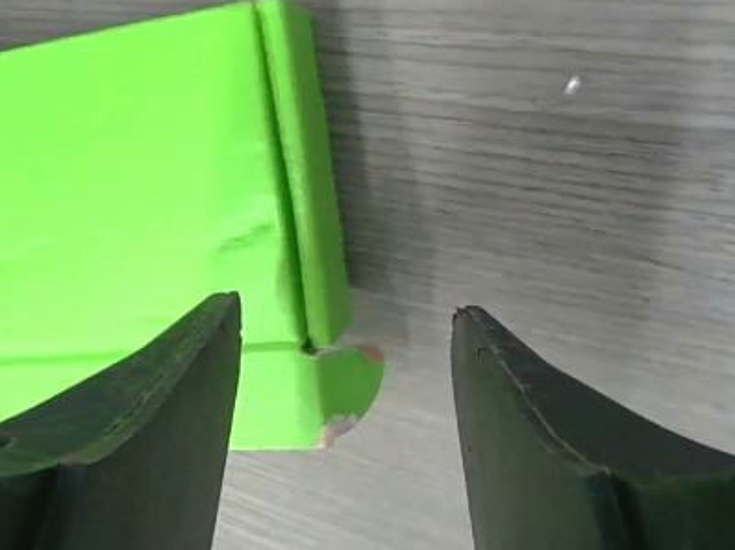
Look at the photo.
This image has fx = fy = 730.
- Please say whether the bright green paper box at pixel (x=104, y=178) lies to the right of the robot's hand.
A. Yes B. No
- B. No
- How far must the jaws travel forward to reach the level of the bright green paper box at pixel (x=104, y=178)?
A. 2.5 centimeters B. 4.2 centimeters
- B. 4.2 centimeters
